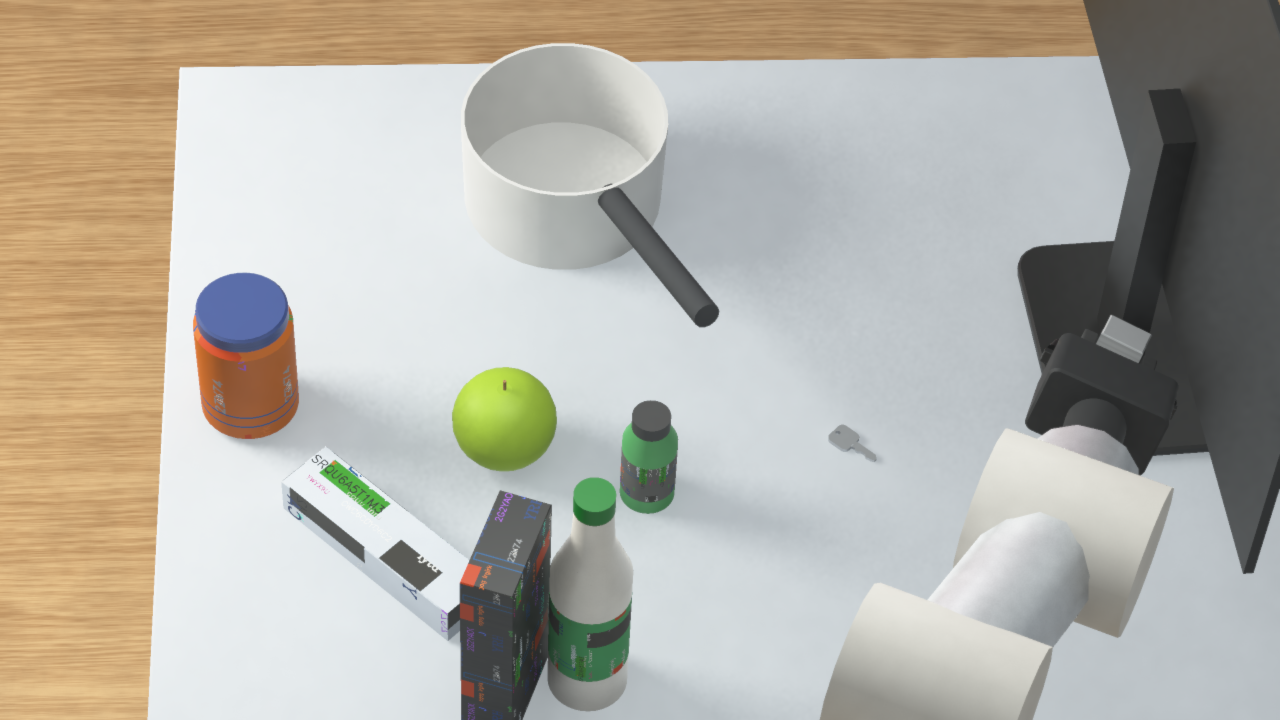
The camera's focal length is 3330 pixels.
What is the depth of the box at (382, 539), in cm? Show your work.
Real size ≈ 5.7 cm
Edge pixels: (359, 569), (406, 511)
Size in the image = √((406 − 359)² + (569 − 511)²) = 75 px
Distance from the camera = focal length × real size ÷ size in the image = 3330 × 5.7 ÷ 75 = 253.1 cm
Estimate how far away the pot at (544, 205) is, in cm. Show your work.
Real size ≈ 16.3 cm
Edge pixels: (473, 224), (662, 175)
Size in the image = √((662 − 473)² + (224 − 175)²) = 195 px
Distance from the camera = focal length × real size ÷ size in the image = 3330 × 16.3 ÷ 195 = 278.4 cm
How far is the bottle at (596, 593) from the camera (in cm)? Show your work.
Real size ≈ 5.9 cm
Edge pixels: (549, 592), (631, 595)
Size in the image = √((631 − 549)² + (595 − 592)²) = 82 px
Distance from the camera = focal length × real size ÷ size in the image = 3330 × 5.9 ÷ 82 = 239.6 cm
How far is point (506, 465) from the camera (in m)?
2.58
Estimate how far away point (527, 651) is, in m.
2.41
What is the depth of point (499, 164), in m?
2.81
